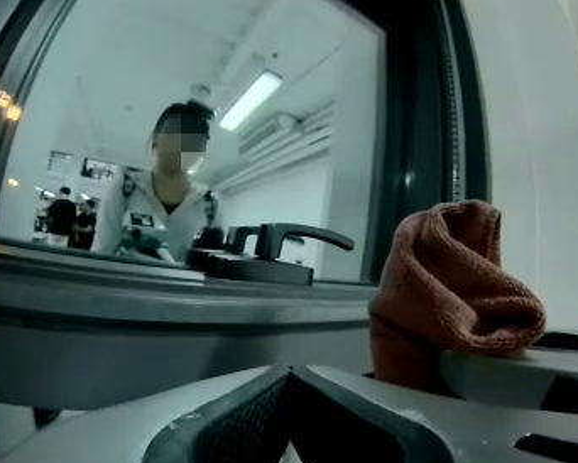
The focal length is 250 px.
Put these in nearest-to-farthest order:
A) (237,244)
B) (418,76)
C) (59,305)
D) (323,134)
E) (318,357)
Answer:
(59,305), (318,357), (237,244), (418,76), (323,134)

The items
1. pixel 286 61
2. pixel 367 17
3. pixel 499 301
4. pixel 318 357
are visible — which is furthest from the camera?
pixel 286 61

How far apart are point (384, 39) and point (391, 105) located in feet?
0.77

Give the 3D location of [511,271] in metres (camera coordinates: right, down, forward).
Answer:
(0.378, 0.064, 0.353)

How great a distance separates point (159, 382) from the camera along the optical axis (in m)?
0.16

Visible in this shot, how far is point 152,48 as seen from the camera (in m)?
1.91

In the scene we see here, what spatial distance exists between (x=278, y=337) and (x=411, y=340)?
0.14 m

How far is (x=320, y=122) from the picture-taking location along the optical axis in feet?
9.12

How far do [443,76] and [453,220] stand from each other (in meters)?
0.50

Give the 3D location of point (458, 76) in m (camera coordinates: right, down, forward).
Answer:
(0.353, -0.323, 0.431)

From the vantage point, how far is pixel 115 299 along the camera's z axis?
0.14 meters

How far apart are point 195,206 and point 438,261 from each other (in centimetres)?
77.9

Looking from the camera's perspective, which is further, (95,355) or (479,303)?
(95,355)

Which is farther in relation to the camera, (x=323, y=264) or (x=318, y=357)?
(x=323, y=264)

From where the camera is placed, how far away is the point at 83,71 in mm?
2103

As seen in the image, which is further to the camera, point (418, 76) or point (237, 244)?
point (418, 76)

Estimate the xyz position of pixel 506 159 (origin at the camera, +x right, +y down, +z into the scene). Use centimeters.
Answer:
(40.1, -13.6, 38.4)

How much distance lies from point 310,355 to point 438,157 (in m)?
0.41

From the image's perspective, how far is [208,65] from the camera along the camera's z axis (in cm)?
216.2

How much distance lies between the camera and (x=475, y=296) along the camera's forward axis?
95 mm

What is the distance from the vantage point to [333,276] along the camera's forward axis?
2.270 feet

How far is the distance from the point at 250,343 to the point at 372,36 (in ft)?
2.79

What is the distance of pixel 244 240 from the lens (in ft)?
1.01
